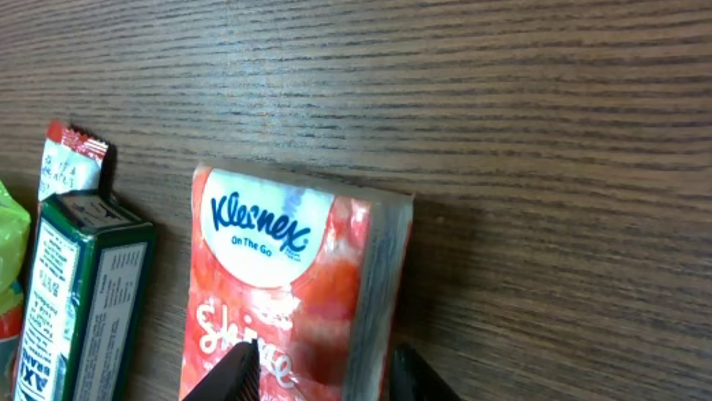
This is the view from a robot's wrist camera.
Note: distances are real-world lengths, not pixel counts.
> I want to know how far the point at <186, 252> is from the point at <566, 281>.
11.7 cm.
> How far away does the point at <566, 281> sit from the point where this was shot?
10.4 cm.
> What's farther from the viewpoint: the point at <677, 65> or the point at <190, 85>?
The point at <190, 85>.
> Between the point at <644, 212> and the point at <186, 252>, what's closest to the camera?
The point at <644, 212>.
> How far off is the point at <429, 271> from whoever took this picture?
11.6 cm.
